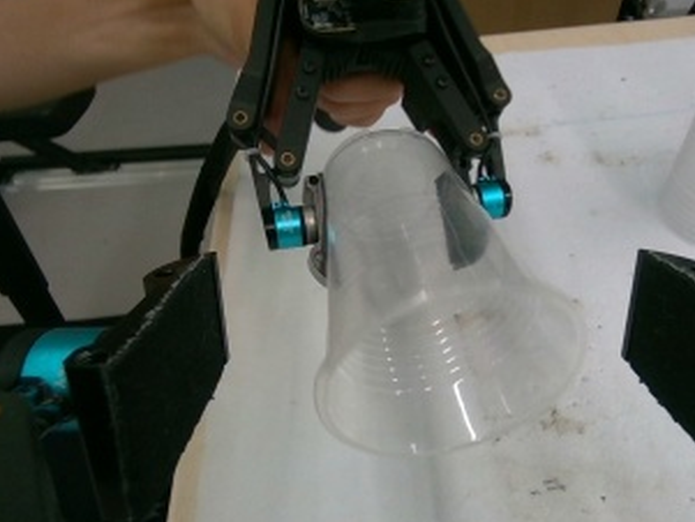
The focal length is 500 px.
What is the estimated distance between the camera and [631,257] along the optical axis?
0.304 m

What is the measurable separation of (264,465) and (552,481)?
133mm

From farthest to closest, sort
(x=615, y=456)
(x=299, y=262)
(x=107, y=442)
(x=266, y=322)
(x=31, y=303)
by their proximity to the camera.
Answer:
(x=31, y=303)
(x=299, y=262)
(x=266, y=322)
(x=615, y=456)
(x=107, y=442)

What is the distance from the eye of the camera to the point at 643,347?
0.306 feet

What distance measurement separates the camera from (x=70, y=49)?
314 millimetres

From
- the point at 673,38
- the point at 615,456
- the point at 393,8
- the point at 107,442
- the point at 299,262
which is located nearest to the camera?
the point at 107,442

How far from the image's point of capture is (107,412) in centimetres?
6.4

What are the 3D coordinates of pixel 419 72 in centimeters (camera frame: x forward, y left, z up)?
(19.4, -2.8, 7.4)

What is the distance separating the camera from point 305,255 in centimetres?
33.4

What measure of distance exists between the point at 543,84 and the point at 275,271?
12.37 inches

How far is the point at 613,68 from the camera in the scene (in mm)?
468

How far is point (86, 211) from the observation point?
4.757 ft

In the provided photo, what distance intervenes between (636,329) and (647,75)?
0.464 meters

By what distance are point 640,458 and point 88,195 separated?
1.580 meters

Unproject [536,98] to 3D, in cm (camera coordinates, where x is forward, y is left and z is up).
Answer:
(44.1, -17.1, 14.7)

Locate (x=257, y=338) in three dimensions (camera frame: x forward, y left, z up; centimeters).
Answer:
(29.1, 5.1, -4.4)

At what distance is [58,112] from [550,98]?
0.407m

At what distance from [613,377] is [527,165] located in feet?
0.601

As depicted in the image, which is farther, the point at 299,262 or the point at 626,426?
the point at 299,262

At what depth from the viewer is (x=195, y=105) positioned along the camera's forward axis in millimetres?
1754

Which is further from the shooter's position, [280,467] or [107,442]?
[280,467]

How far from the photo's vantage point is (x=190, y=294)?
0.085 m

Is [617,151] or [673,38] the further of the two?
[673,38]
